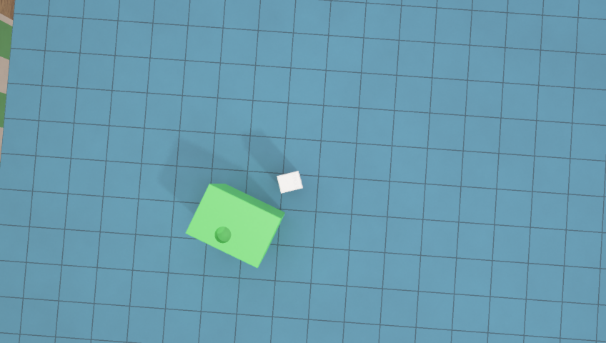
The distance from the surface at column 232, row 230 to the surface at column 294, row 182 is 6.0 cm.
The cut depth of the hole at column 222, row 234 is 0.9 cm.
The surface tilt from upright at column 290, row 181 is 90 degrees.
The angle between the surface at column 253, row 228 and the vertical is 90 degrees.
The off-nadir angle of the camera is 2 degrees.
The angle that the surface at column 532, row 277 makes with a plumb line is 90 degrees.
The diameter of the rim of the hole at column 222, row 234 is 1.3 cm.
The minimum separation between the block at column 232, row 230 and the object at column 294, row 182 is 1.7 cm.
